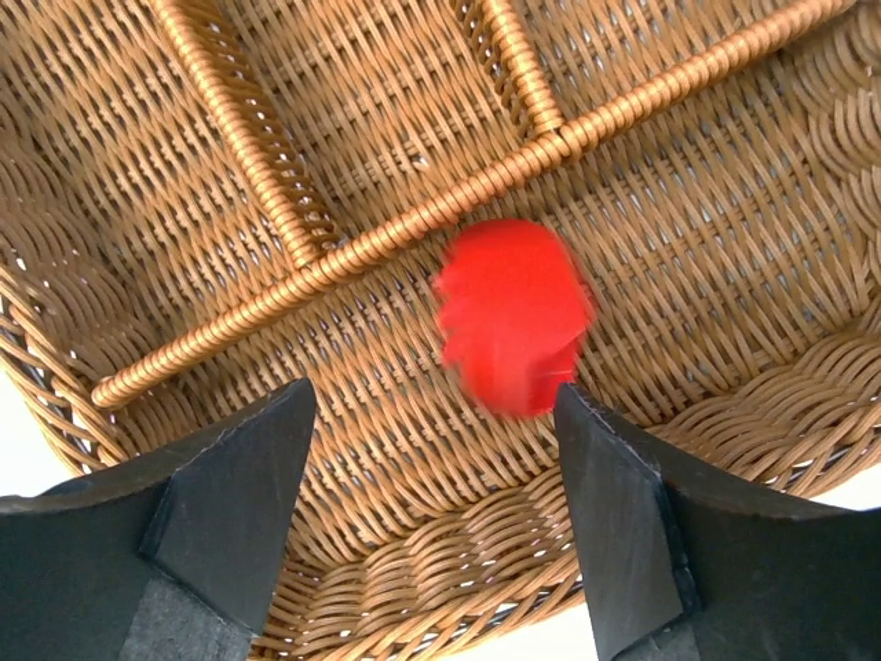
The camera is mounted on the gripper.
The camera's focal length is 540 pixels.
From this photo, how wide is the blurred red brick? 5.3 centimetres
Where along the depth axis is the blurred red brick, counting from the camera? 17.5 centimetres
